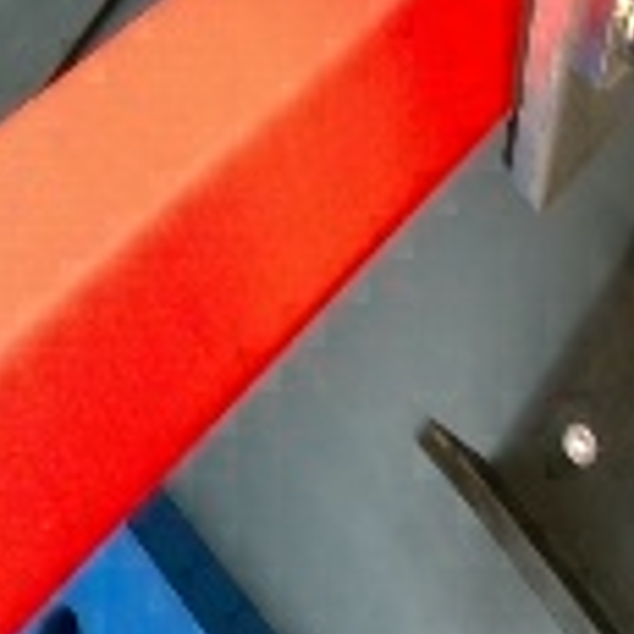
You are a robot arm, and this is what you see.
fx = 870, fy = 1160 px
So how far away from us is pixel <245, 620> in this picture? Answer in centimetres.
32.1 centimetres
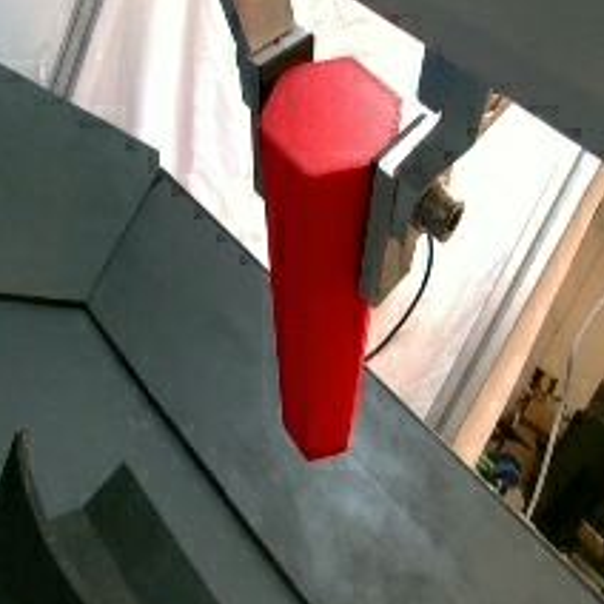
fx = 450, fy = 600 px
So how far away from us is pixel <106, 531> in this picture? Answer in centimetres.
33.9 centimetres
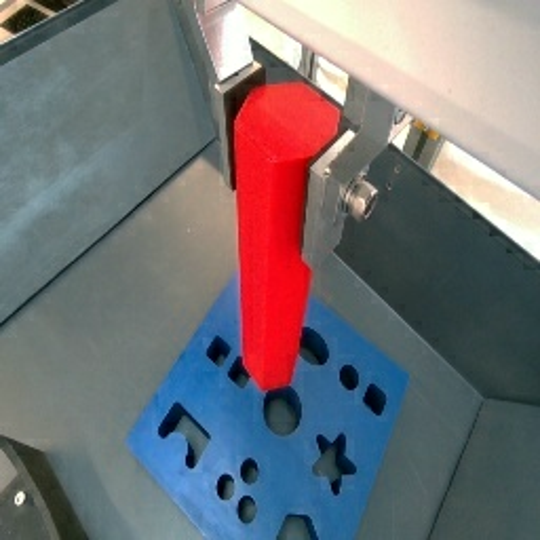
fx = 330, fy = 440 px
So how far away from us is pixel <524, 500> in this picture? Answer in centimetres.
32.4 centimetres
